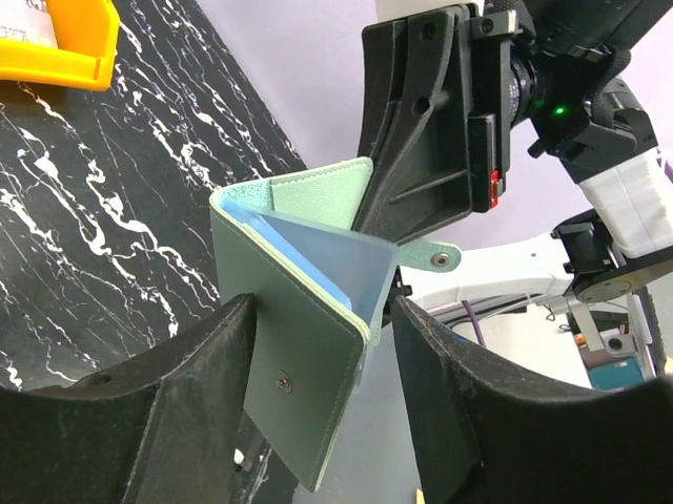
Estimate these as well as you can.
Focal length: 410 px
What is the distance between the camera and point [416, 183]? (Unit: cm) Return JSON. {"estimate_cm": 20.7}
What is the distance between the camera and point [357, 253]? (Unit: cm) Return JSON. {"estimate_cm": 14.1}
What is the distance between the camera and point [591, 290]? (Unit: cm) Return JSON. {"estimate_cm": 47.0}
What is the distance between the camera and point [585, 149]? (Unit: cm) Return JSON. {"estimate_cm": 27.1}
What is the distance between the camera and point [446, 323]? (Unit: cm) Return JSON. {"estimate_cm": 80.1}
